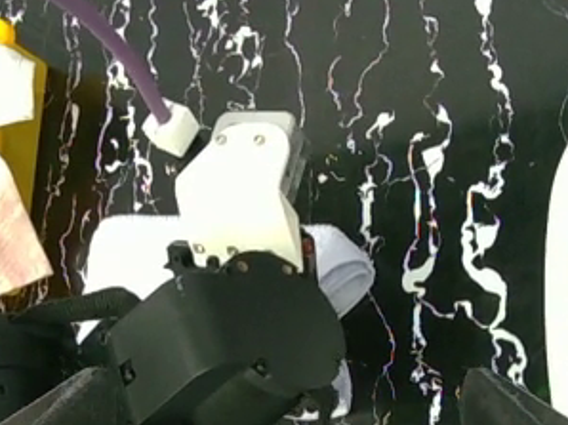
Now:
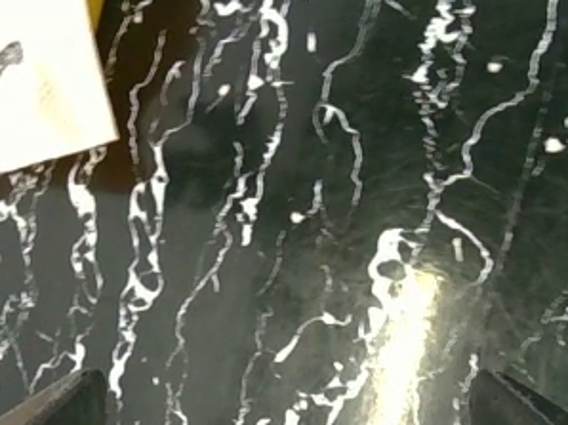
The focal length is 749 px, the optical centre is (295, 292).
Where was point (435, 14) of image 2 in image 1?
hidden
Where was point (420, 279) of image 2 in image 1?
hidden
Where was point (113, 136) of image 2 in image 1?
[50, 272]
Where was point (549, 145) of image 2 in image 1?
[320, 179]
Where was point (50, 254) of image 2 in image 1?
hidden
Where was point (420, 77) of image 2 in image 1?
hidden
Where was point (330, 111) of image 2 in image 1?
hidden
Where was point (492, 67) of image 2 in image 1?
hidden
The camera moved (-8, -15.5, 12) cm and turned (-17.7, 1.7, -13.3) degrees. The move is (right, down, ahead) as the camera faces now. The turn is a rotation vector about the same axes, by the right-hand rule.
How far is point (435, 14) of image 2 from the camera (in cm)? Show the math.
In image 1: hidden, so can't triangulate
Depth ≈ 37.3 cm
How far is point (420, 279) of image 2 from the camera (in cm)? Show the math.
In image 1: hidden, so can't triangulate
Depth ≈ 37.3 cm
